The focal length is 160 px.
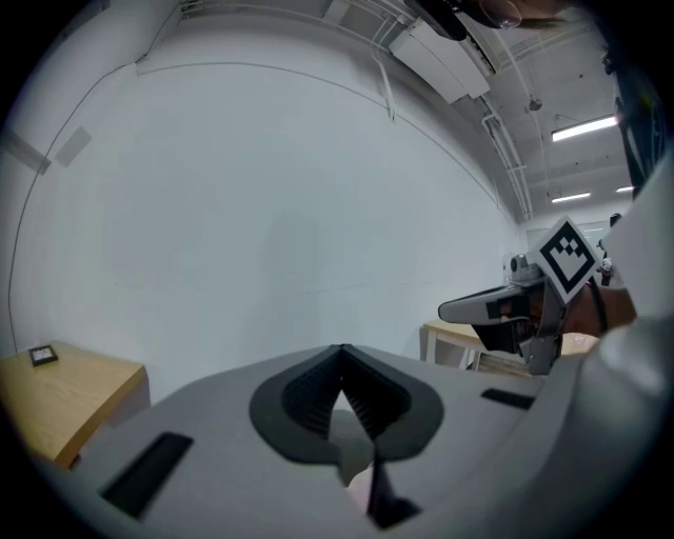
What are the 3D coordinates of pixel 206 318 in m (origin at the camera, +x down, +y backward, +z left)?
(0.150, -0.383, 0.390)

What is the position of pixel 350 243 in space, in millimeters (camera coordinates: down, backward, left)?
(-93, -594, -46)

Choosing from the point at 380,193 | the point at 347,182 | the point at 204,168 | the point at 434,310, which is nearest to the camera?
the point at 204,168

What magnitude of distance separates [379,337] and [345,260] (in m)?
0.370

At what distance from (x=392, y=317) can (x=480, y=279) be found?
116.9cm

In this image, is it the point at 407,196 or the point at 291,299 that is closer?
the point at 291,299

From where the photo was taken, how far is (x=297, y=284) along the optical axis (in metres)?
0.509

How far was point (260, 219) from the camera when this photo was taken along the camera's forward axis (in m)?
0.457

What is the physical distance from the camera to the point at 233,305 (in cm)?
42.1

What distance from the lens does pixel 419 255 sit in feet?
2.505

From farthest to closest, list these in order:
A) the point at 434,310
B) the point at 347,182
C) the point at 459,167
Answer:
the point at 459,167
the point at 434,310
the point at 347,182

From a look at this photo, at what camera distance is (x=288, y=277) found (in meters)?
0.497

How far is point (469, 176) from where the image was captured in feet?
3.807

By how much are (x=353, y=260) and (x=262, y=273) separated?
0.323 meters

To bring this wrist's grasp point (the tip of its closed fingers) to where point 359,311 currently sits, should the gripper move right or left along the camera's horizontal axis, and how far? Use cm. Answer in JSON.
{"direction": "right", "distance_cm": 7.7}

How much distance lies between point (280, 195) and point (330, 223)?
0.196 m

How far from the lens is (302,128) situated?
1.641ft

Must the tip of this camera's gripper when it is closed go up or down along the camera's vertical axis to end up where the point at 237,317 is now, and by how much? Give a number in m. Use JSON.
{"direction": "down", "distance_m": 0.097}

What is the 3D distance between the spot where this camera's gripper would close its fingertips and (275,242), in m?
0.443

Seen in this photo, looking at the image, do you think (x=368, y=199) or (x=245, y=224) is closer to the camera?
(x=245, y=224)

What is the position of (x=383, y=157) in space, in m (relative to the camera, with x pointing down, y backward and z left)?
(-0.547, -0.673, -0.226)

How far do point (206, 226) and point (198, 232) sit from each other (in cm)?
3.0

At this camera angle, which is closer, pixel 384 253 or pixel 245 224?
pixel 245 224

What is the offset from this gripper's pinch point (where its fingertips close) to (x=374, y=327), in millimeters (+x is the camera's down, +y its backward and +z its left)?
(199, -529, -146)

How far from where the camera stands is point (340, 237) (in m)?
0.577

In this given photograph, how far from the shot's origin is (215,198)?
39.0 centimetres

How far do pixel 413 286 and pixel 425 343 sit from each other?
0.362m
